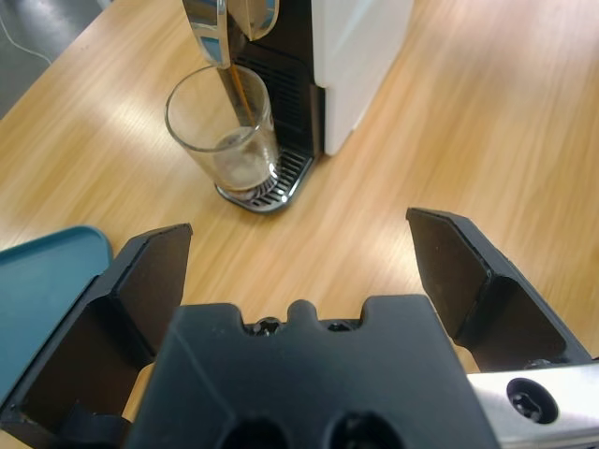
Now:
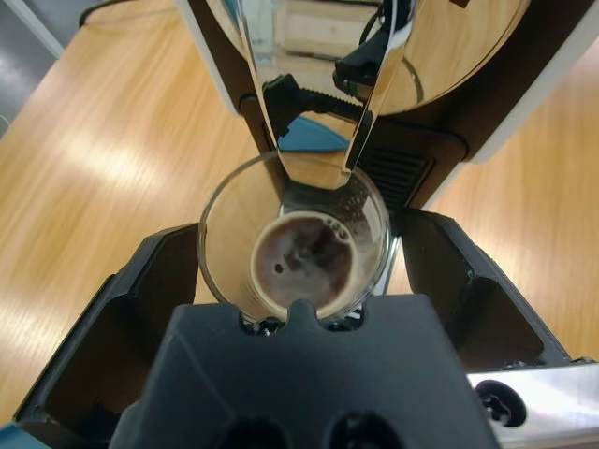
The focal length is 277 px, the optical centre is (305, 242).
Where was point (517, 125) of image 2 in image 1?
[321, 55]
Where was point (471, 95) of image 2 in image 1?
[296, 36]
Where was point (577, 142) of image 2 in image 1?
[470, 119]
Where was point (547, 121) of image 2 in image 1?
[454, 101]
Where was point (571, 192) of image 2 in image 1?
[452, 152]
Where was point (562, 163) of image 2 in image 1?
[454, 132]
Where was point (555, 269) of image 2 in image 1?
[422, 201]
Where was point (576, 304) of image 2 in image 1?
hidden
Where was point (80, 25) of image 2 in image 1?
out of view
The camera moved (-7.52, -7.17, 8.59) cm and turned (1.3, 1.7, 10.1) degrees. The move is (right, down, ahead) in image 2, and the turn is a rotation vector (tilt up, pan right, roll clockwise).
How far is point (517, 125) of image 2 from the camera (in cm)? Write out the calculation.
Same point in image 1: (321, 55)
Lens distortion: small
Corrected for the turn = (321, 55) rotated by (-1.3, -1.7, -10.1) degrees = (281, 65)
Shift in x = 281 - 517 = -236 px
Pixels from centre = 281 - 305 = -24 px
Depth = (focal length × move right - pixels from centre × move ahead) / shift = (277 × (-7.52) - (-24) × 8.59) / (-236) = (-2083.04 - (-206.16)) / (-236) = -1876.88 / (-236) = 8.0 cm
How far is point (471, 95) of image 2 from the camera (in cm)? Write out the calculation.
Same point in image 1: (296, 36)
Lens distortion: small
Corrected for the turn = (296, 36) rotated by (-1.3, -1.7, -10.1) degrees = (253, 50)
Shift in x = 253 - 471 = -218 px
Pixels from centre = 253 - 305 = -52 px
Depth = (focal length × move right - pixels from centre × move ahead) / shift = (277 × (-7.52) - (-52) × 8.59) / (-218) = (-2083.04 - (-446.68)) / (-218) = -1636.36 / (-218) = 7.5 cm
